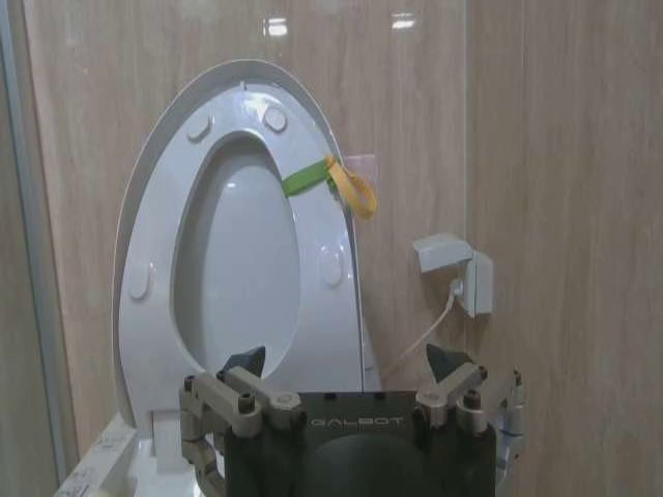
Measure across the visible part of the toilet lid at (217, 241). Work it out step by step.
Real span ≈ 38.5 cm
Edges: (116, 250), (352, 231)
Apparent span = sqrt((352 - 116)^2 + (250 - 231)^2) = 237 px
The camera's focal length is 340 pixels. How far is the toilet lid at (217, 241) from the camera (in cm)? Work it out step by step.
Distance from the camera = focal length * real span / apparent span = 340 * 38.5 / 237 = 55.2 cm
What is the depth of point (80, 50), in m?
0.848
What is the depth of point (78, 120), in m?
0.865
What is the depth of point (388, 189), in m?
0.859
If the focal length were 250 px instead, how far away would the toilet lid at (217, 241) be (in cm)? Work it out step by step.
Distance from the camera = focal length * real span / apparent span = 250 * 38.5 / 237 = 40.6 cm
